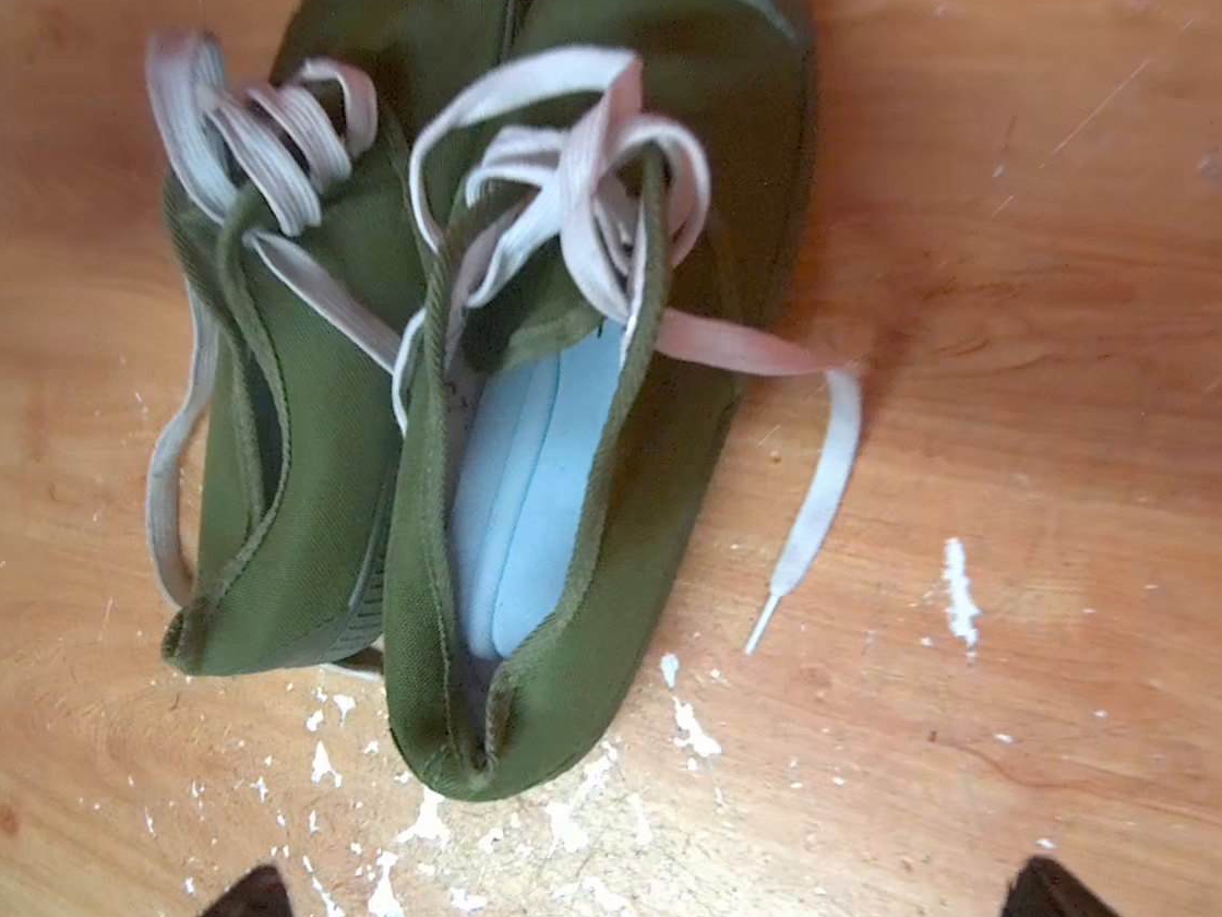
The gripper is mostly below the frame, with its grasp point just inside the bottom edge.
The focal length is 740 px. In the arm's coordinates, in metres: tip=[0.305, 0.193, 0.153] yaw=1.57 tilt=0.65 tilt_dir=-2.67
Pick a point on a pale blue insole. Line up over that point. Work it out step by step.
Pale blue insole: at (525, 492)
Spot straight below the gripper: (807, 713)
Gap right in the image ≈ -0.070 m
Gap up in the image ≈ 0.060 m
Image right, in the arm's axes = (cos(yaw), sin(yaw)) = (cos(1.57), sin(1.57)) = (0.001, 1.000)
Image up, in the arm's axes = (-sin(yaw), cos(yaw)) = (-1.000, 0.001)
Move = gap right * image right + gap up * image up = -0.070 * (0.001, 1.000) + 0.060 * (-1.000, 0.001) = (-0.060, -0.070) m
Goal = tip + move = (0.305, 0.193) + (-0.060, -0.070) = (0.245, 0.123) m
Length of the move = sqrt((-0.060)^2 + (-0.070)^2) = 0.092 m
Lined up before the move (within 0.02 m)? 0.092 >= 0.02, so no
